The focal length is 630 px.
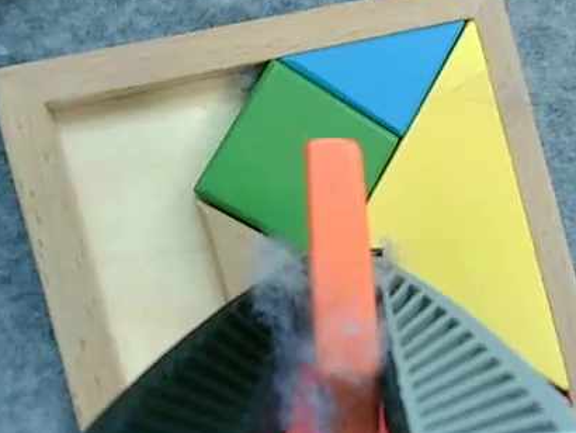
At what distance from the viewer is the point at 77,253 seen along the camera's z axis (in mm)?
137

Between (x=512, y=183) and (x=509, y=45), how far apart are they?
0.035 meters

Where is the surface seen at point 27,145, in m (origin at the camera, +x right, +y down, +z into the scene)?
(-0.053, -0.015, 0.136)

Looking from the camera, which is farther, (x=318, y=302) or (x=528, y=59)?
(x=528, y=59)

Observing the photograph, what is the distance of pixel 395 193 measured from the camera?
0.478 ft

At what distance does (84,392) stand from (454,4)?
12.0 cm

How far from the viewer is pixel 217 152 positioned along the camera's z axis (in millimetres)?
141

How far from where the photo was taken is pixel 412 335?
10.3 cm

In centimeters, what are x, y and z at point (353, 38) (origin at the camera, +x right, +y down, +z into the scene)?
(1.5, -4.2, 14.7)

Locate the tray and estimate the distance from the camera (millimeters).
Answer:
(27,211), 136 millimeters

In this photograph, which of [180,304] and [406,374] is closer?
[406,374]

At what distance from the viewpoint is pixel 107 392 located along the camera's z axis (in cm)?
13.7

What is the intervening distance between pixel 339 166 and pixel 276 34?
52mm

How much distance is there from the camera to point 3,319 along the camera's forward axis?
0.142 metres

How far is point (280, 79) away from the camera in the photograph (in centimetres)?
14.3

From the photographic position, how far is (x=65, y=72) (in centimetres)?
13.8

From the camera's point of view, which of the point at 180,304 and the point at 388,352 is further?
the point at 180,304

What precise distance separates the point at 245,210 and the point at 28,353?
0.054 meters
